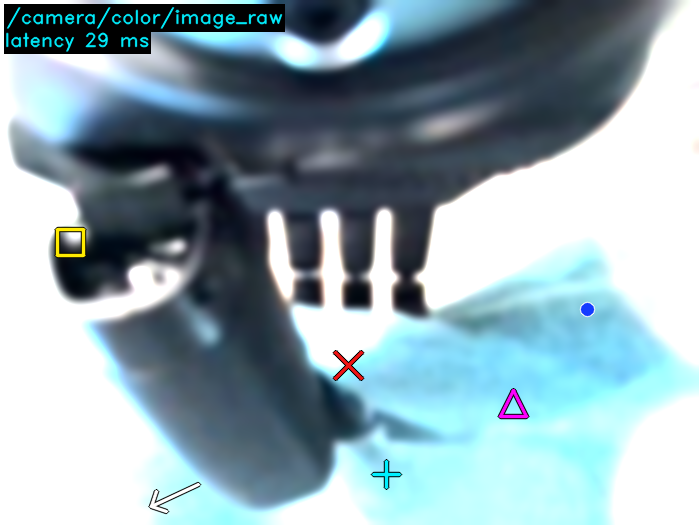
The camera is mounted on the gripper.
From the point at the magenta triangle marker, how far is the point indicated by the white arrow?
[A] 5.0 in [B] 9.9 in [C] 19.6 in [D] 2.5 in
A
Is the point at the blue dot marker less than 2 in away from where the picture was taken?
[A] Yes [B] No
B
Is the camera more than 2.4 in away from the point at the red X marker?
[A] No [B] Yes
B
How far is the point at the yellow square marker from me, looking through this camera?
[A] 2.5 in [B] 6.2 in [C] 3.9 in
A
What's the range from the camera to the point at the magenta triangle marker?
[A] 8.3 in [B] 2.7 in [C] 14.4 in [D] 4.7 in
D
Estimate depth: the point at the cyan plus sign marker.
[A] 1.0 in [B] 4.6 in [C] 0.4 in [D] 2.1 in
B
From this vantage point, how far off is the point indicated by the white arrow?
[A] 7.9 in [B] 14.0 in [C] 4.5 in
C
